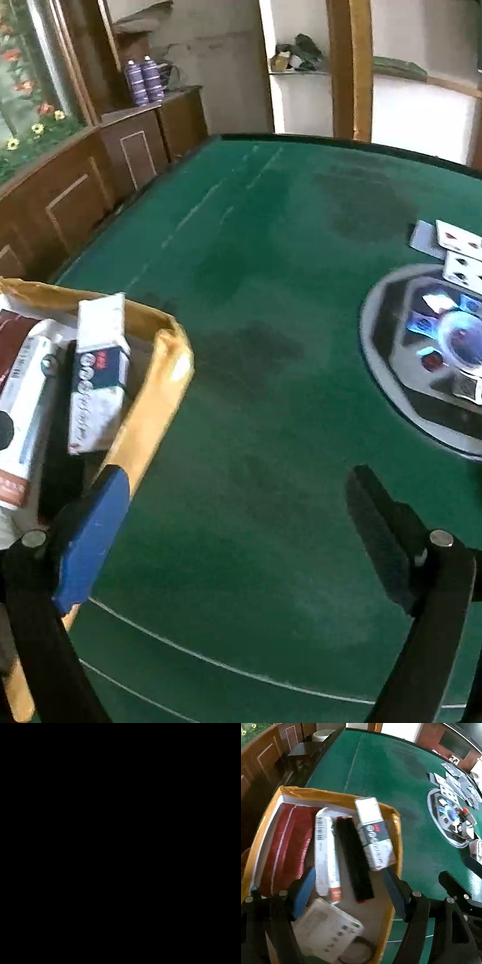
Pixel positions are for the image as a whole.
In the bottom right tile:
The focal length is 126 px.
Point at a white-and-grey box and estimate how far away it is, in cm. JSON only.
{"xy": [375, 836], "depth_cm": 18.3}
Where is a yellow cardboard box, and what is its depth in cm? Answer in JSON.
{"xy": [320, 793], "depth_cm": 20.3}
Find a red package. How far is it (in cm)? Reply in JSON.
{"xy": [286, 844], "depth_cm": 17.7}
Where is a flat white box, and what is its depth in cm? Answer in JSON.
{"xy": [328, 927], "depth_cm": 13.1}
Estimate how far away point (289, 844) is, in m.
0.178
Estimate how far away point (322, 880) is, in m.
0.168
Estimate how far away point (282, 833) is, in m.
0.182
